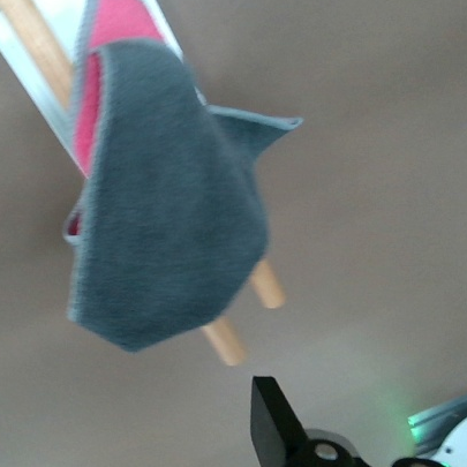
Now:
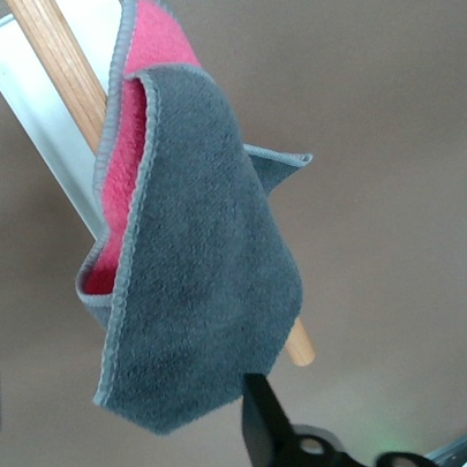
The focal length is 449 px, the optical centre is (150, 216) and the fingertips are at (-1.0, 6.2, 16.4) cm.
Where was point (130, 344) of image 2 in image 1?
[95, 272]
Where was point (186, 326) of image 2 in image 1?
[145, 260]
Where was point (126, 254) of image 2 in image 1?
[90, 197]
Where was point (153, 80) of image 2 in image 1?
[111, 52]
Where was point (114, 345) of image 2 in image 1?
[81, 271]
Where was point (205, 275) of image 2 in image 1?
[164, 218]
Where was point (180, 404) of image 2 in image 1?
[144, 325]
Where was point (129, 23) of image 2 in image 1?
[93, 4]
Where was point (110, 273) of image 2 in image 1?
[81, 215]
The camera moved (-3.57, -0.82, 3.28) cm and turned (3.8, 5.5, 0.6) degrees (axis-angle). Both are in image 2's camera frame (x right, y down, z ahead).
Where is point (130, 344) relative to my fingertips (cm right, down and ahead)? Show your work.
In image 1: (95, 272)
Lens distortion: small
With the camera's turn undone = (95, 272) rotated by (-3.8, -5.5, -0.6) degrees = (51, 305)
Shift in x = 51 − 130 = -79 px
Pixels from centre = 51 − 150 = -99 px
Depth = (focal length × move right − pixels from centre × move ahead) ÷ shift = (449 × (-3.57) − (-99) × 3.28) ÷ (-79) = (-1602.93 − (-324.72)) ÷ (-79) = -1278.21 ÷ (-79) = 16.2 cm
Right of the camera = (x − centre x) × depth ÷ focal length = (130 − 150) × 16.2 ÷ 449 = -0.7 cm
Down from the camera = (y − centre y) × depth ÷ focal length = (344 − 216) × 16.2 ÷ 449 = 4.6 cm
Offset = (right, down, depth) − fingertips = (-0.7, 4.6, 16.2) − (-1.0, 6.2, 16.4) = (0.3, -1.6, -0.2) cm
Would closing now pinch that exact spot? maybe
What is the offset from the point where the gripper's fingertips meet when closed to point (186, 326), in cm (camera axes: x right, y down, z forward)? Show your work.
In image 1: (145, 260)
Lens distortion: small
With the camera's turn undone = (145, 260) rotated by (-3.8, -5.5, -0.6) degrees = (102, 291)
Shift in x = 102 − 186 = -84 px
Pixels from centre = 102 − 150 = -48 px
Depth = (focal length × move right − pixels from centre × move ahead) ÷ shift = (449 × (-3.57) − (-48) × 3.28) ÷ (-84) = (-1602.93 − (-157.44)) ÷ (-84) = -1445.49 ÷ (-84) = 17.2 cm
Right of the camera = (x − centre x) × depth ÷ focal length = (186 − 150) × 17.2 ÷ 449 = 1.4 cm
Down from the camera = (y − centre y) × depth ÷ focal length = (326 − 216) × 17.2 ÷ 449 = 4.2 cm
Offset = (right, down, depth) − fingertips = (1.4, 4.2, 17.2) − (-1.0, 6.2, 16.4) = (2.4, -2.0, 0.8) cm
Would closing now pinch that exact spot? no
